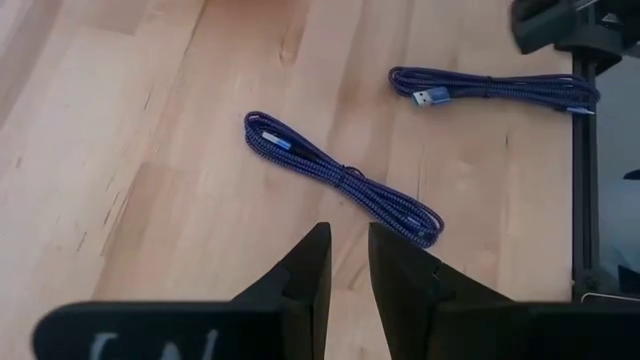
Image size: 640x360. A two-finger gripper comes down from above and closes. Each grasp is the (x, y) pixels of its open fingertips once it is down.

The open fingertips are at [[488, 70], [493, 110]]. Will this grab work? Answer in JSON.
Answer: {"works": true}

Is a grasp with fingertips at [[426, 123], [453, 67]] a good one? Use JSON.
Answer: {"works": true}

